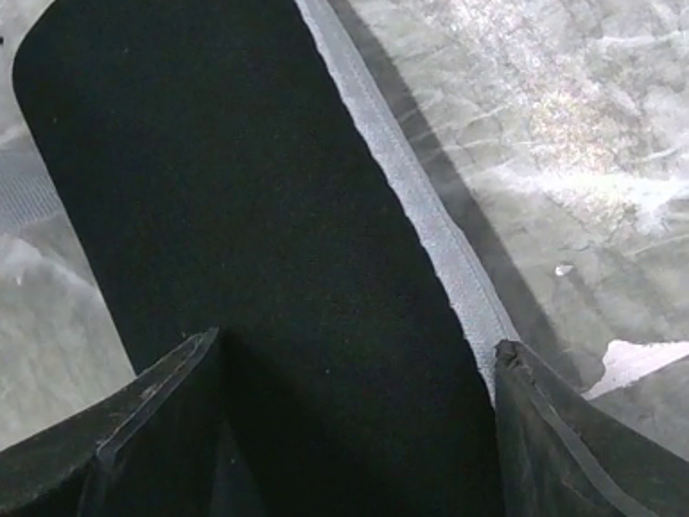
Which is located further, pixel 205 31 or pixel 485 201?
pixel 485 201

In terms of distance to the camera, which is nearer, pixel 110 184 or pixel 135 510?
pixel 135 510

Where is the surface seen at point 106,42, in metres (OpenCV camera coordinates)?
(-0.052, -0.048, 0.176)

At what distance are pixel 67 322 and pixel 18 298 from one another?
2.1 centimetres

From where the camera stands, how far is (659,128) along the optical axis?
0.565 ft

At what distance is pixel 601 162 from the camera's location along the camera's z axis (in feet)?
0.583

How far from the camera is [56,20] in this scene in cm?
18.3

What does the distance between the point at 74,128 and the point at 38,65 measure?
0.064 ft

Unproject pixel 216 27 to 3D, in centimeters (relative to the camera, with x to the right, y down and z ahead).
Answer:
(-2.6, -4.8, 16.3)

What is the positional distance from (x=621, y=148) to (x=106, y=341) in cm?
15.8

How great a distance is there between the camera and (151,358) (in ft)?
0.554

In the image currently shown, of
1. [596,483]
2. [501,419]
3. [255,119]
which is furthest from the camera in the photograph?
[255,119]

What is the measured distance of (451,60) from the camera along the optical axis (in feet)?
0.635

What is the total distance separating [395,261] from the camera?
0.146 metres

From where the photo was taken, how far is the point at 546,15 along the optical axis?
0.183 meters

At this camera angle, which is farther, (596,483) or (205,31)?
(205,31)

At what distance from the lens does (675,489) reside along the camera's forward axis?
7.6cm

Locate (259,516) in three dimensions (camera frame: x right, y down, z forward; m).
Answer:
(-0.017, 0.051, 0.156)

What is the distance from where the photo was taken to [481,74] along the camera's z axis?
0.190m

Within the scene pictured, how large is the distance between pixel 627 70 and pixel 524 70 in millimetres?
24

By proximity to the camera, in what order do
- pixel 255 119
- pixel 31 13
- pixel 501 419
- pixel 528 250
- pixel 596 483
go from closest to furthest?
1. pixel 596 483
2. pixel 501 419
3. pixel 255 119
4. pixel 528 250
5. pixel 31 13

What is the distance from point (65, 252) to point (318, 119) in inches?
4.99
